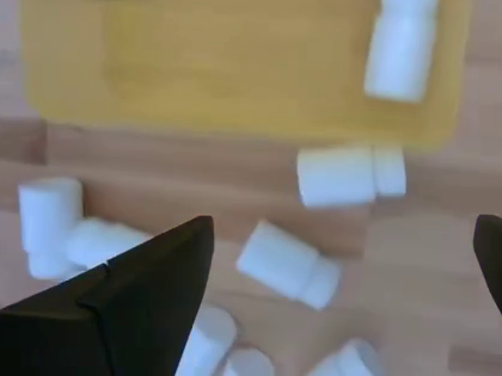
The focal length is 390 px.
[request] Give the fingertip-relative position of the white pill bottle, gripper frame. (Unit: centimetres)
[reply] right 4.3, up 2.9 and forward 14.6
